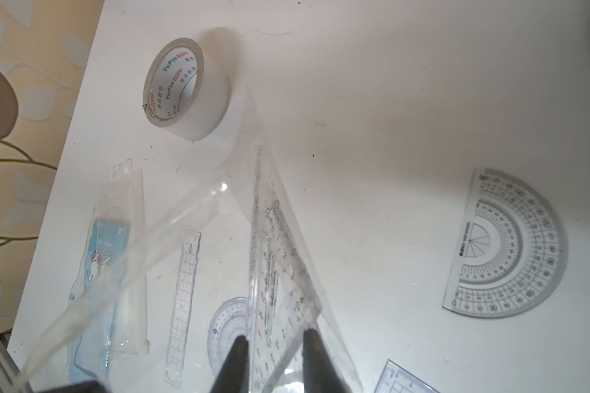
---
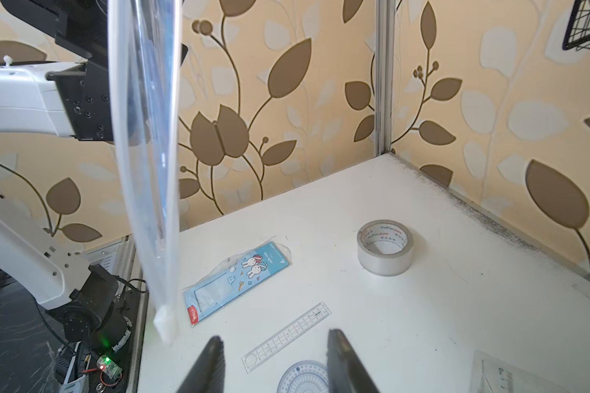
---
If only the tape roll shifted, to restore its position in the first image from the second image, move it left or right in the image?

Left.

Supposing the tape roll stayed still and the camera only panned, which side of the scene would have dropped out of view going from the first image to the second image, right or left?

Right.

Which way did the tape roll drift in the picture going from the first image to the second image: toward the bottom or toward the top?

Toward the bottom.

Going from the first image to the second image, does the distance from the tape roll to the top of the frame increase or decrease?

Increase.

